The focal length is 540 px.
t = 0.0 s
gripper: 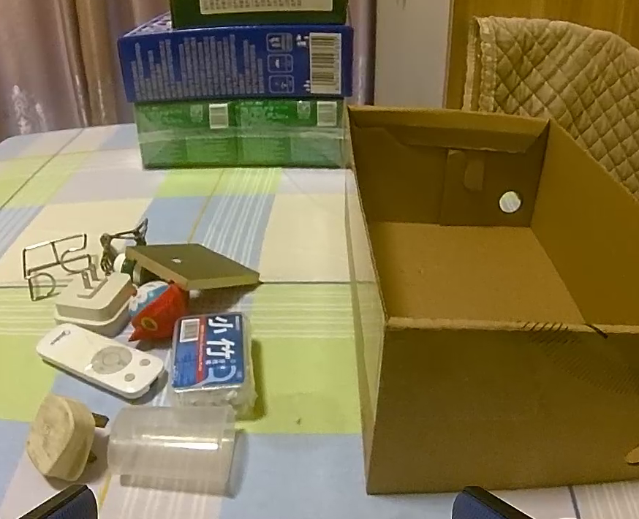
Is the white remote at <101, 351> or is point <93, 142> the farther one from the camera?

point <93, 142>

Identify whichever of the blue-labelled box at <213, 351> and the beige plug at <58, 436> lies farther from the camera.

blue-labelled box

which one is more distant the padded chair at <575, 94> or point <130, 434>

padded chair at <575, 94>

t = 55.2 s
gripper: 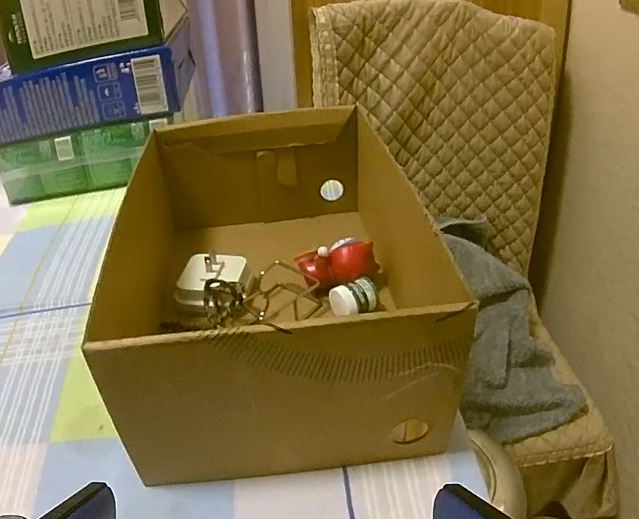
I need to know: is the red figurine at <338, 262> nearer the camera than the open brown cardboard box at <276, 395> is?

No

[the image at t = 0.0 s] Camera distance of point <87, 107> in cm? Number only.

160.2

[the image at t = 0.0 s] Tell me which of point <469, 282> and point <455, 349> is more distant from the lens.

point <469, 282>

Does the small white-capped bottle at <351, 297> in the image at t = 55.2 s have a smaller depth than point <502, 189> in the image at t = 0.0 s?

Yes

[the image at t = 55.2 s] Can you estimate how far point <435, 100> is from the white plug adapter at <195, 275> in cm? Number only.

55.8

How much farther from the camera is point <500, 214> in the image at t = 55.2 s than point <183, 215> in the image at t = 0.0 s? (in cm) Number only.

36.4

